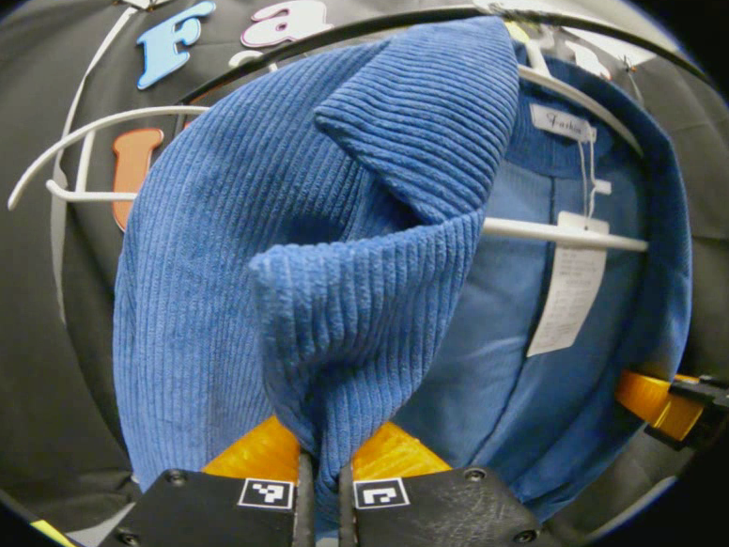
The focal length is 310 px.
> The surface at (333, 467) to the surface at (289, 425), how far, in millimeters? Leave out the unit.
22
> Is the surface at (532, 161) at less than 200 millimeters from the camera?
Yes
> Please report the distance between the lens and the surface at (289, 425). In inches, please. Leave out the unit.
3.4
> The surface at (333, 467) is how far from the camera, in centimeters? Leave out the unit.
7.7
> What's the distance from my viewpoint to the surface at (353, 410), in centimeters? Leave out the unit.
8.6
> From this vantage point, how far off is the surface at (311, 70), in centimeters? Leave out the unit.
8.1
